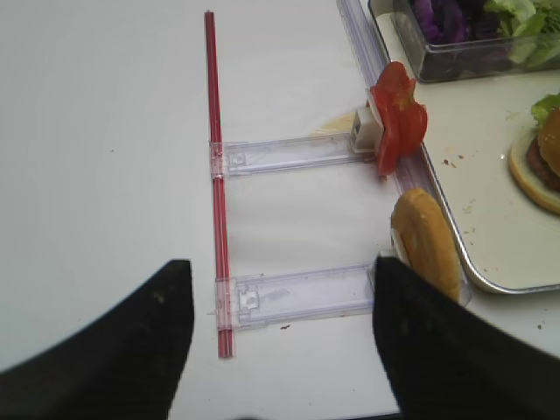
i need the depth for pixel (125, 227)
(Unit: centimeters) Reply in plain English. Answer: The camera sees pixel (125, 227) at a depth of 36.6 cm.
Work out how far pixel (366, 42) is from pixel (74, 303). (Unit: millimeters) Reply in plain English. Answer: A string stretched from pixel (366, 42) to pixel (74, 303) would measure 400 mm.
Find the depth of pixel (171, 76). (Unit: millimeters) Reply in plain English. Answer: From the lens, pixel (171, 76) is about 469 mm away.
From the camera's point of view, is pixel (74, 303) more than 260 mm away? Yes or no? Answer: Yes.
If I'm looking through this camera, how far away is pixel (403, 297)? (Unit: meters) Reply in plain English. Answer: Measured from the camera, pixel (403, 297) is 0.097 m away.
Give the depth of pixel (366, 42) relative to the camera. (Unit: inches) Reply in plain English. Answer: Seen from the camera, pixel (366, 42) lies at a depth of 19.6 in.
